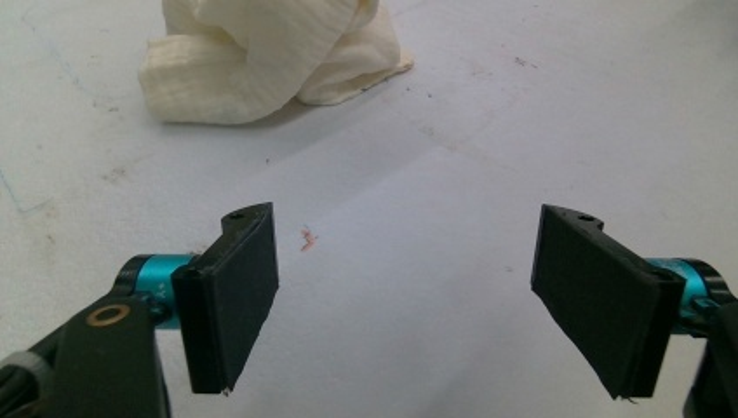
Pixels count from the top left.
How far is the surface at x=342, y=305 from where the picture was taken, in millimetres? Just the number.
144
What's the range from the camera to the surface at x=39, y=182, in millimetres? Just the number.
182
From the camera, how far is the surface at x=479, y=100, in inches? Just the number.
9.0
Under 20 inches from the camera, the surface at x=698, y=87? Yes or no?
yes
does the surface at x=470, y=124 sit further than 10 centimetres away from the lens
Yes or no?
yes
